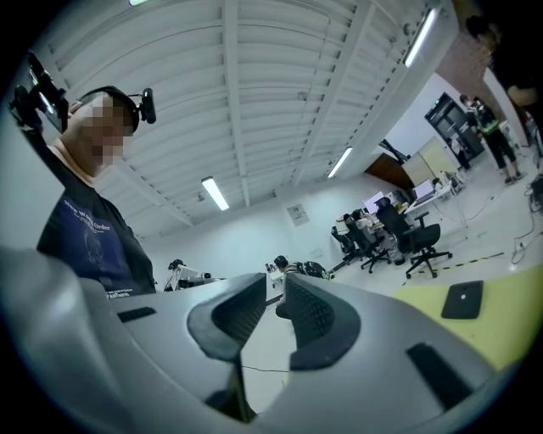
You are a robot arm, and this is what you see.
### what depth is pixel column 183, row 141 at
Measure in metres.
1.46 metres

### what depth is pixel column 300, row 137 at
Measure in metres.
2.34 metres

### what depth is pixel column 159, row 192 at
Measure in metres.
2.00 metres

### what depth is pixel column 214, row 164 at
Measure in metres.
2.10 metres

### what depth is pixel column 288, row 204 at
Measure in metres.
3.79 metres

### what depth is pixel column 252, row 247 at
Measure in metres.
3.35 metres

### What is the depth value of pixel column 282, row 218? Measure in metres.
3.68 metres

